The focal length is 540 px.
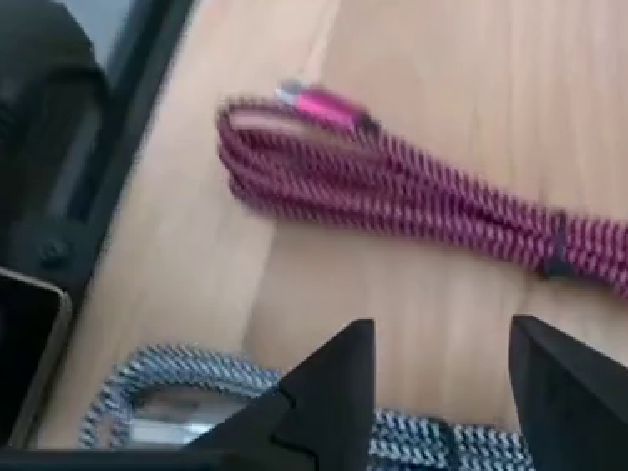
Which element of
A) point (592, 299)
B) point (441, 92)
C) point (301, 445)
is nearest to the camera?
point (301, 445)

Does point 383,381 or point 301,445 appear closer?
point 301,445

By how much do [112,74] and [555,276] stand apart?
132 millimetres

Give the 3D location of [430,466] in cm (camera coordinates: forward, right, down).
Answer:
(11.6, 2.6, 5.1)

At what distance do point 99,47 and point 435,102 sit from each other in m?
0.097

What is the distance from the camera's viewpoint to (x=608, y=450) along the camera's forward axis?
62 mm

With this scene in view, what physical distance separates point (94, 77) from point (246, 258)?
0.070 m

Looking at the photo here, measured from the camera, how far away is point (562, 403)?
7.5 centimetres

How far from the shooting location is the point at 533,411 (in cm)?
8.6

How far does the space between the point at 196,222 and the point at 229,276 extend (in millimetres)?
17

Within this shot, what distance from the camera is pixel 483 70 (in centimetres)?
14.5

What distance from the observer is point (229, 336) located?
134 millimetres

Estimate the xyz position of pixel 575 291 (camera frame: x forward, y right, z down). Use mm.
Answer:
(123, 63, 14)

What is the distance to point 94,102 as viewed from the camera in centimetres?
15.8

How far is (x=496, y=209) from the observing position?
0.397ft

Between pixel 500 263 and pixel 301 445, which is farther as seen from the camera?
pixel 500 263

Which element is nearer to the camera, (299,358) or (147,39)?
(299,358)

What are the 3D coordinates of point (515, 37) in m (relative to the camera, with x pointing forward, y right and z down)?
(0.146, 0.057, -0.056)

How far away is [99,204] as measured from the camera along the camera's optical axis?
0.149 metres

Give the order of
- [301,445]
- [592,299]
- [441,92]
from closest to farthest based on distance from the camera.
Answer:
1. [301,445]
2. [592,299]
3. [441,92]

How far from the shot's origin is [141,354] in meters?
0.133

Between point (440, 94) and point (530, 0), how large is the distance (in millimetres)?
40

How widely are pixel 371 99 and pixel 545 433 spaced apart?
0.097 m
